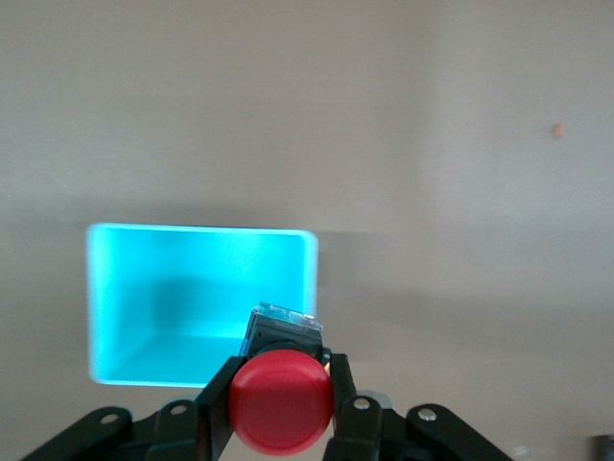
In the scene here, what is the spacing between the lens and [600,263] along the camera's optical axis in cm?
30.8

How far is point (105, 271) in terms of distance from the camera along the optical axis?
24.2 cm

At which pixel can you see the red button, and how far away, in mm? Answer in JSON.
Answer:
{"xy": [281, 400], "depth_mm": 128}

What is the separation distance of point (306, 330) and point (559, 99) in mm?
281

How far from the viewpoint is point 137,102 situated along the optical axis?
295mm

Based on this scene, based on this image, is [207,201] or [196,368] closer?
[196,368]

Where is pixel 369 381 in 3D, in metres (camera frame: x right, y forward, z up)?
(0.051, 0.317, -0.126)

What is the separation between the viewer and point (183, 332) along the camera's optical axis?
31.1 centimetres

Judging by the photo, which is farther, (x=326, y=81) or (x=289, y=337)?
(x=326, y=81)

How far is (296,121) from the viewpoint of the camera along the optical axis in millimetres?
297

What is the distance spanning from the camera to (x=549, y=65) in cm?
29.3

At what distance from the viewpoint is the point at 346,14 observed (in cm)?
28.9

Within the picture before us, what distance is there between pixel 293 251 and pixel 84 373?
209 millimetres

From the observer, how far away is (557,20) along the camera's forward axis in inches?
11.39

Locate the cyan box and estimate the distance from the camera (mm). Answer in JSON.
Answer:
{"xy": [116, 288], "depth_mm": 257}

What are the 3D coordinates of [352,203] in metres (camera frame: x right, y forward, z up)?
(0.035, 0.303, 0.026)

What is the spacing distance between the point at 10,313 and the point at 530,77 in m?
0.47

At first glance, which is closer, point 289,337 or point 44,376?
point 289,337

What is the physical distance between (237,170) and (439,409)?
0.24 metres
